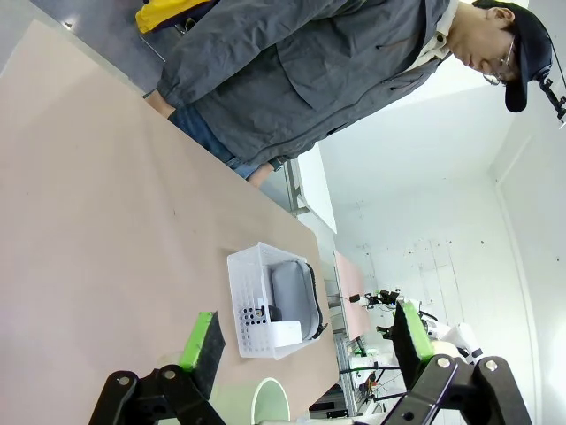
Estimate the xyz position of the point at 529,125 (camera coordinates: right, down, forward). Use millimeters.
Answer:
(2310, -989, 2352)

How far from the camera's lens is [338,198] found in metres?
3.945

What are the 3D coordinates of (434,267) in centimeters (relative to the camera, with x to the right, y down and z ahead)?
(165.7, 45.4, 337.5)

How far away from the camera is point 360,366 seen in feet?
6.827

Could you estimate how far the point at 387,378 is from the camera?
2.915 m

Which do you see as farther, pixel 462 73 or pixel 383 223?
pixel 383 223

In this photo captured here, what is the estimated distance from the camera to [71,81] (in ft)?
1.029

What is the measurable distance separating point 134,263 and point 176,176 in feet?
0.613

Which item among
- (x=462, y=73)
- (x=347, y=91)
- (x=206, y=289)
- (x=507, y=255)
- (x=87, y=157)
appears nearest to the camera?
(x=87, y=157)

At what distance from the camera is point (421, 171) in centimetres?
344.6

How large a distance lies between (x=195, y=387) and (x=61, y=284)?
269 millimetres

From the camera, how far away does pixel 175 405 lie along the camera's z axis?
0.259 ft

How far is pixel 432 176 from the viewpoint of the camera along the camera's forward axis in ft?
11.579

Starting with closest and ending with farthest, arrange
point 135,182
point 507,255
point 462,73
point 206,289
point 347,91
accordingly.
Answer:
point 135,182
point 206,289
point 347,91
point 462,73
point 507,255

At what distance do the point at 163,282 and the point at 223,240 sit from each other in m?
0.199

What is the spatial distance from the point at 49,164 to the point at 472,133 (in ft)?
11.352

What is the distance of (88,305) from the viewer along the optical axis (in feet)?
0.957

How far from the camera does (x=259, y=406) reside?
1.086 feet

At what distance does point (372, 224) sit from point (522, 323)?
7.082ft

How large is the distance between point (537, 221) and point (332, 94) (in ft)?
9.857

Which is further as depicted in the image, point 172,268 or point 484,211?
point 484,211

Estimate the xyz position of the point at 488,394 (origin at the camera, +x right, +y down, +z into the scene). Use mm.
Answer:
(61, 51, 75)

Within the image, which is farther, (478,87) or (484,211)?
(484,211)
